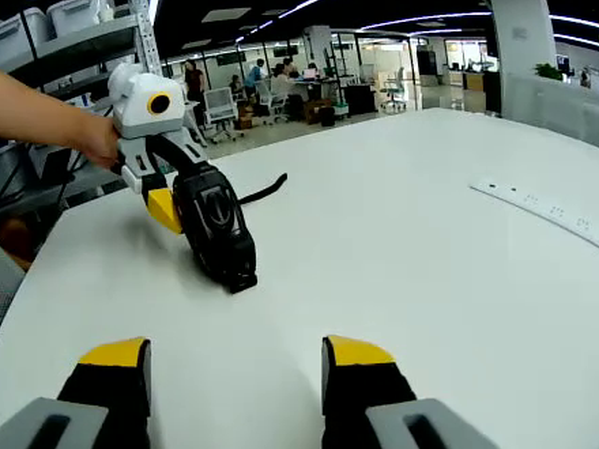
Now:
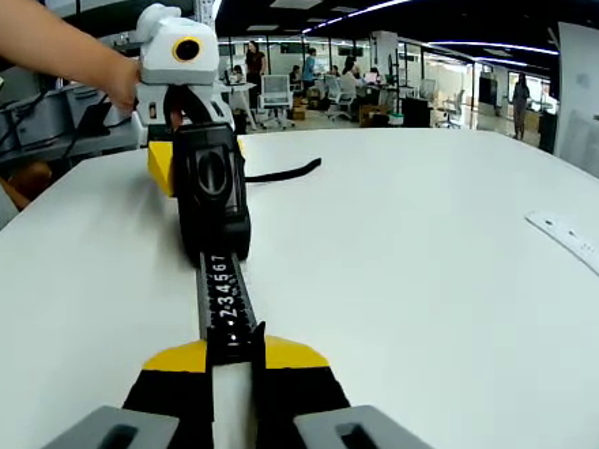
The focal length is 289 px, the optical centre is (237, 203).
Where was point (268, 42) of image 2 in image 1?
[204, 57]
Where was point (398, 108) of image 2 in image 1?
[341, 98]
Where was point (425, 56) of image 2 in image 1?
[359, 42]
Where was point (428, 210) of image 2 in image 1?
[386, 198]
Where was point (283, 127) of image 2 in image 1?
[233, 138]
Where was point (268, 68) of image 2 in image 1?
[208, 83]
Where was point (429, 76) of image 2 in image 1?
[367, 61]
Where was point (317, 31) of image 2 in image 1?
[250, 38]
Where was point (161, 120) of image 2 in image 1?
[151, 170]
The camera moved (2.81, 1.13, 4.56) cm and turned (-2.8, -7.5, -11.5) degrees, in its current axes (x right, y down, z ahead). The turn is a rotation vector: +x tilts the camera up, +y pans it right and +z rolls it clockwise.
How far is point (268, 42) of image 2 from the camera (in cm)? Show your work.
Same point in image 1: (204, 57)
Lens distortion: too large to triangulate
Depth ≈ 503.3 cm
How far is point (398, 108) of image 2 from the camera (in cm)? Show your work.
Same point in image 1: (341, 98)
Lens distortion: too large to triangulate
Depth ≈ 402.9 cm
